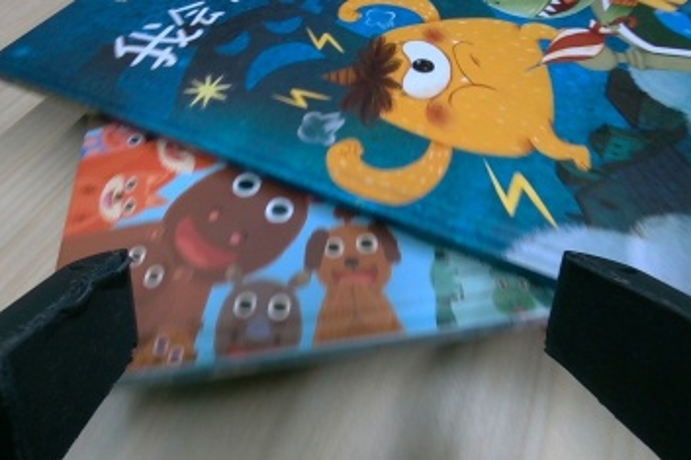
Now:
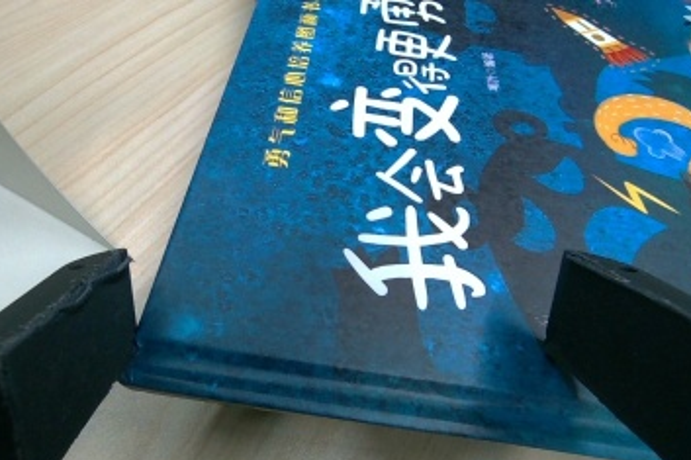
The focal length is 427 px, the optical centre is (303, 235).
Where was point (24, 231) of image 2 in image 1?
out of view
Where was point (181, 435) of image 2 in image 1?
hidden
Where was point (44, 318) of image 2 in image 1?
on the gripper
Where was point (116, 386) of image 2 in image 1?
out of view
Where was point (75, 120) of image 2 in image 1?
out of view
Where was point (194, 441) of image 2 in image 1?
hidden
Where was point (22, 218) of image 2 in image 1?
out of view
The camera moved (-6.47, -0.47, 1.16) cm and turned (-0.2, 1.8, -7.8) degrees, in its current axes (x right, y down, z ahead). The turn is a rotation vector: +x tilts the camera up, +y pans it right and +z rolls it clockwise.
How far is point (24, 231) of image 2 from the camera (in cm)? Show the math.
Match in image 1: out of view, so can't triangulate
Estimated depth ≈ 15.0 cm
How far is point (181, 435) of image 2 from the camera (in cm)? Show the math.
Match in image 1: hidden, so can't triangulate
Estimated depth ≈ 12.1 cm
